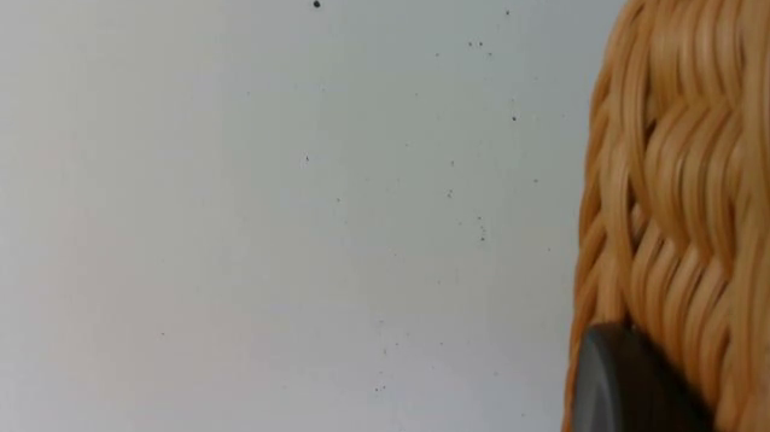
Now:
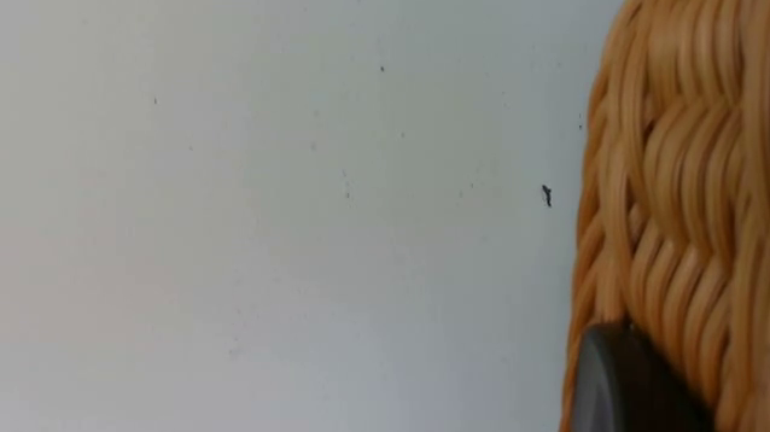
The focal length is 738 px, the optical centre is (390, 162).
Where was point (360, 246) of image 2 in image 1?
[497, 288]
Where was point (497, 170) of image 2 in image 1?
hidden
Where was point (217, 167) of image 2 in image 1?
[362, 215]
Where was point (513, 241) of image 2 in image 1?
hidden
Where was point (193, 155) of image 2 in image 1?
[340, 204]
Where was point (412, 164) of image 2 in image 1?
[545, 207]
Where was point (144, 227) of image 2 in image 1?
[298, 273]
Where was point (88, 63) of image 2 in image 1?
[248, 124]
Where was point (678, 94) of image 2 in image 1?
moved
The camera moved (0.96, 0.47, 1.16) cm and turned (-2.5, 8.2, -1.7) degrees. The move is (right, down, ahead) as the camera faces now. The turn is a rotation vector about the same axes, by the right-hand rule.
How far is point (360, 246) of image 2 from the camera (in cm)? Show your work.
Match in image 1: (497, 288)
Lens distortion: small
Without the rotation = (497, 288) rotated by (2.5, -8.2, 1.7) degrees = (387, 255)
Disparity in x = 387 - 360 = 27 px
Pixels from centre = 387 - 390 = -3 px
Depth = (focal length × move right - pixels from centre × move ahead) / disparity = (738 × 0.96 - (-3) × 1.16) / 27 = (708.48 - (-3.48)) / 27 = 711.96 / 27 = 26.4 cm
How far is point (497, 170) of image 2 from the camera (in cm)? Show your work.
Match in image 1: hidden, so can't triangulate
Depth ≈ 28.2 cm
